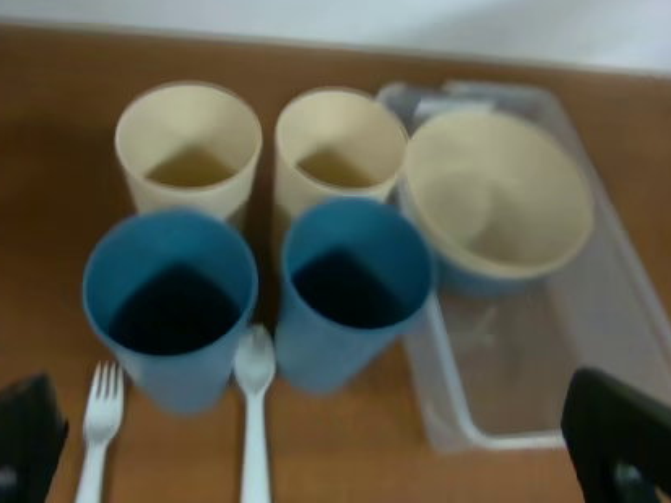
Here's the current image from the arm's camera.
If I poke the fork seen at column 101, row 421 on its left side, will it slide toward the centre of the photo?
yes
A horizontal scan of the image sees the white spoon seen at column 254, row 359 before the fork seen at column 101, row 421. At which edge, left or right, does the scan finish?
left
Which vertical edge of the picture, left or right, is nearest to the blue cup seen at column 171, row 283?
left
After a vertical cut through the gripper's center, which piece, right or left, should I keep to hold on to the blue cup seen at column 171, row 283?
left
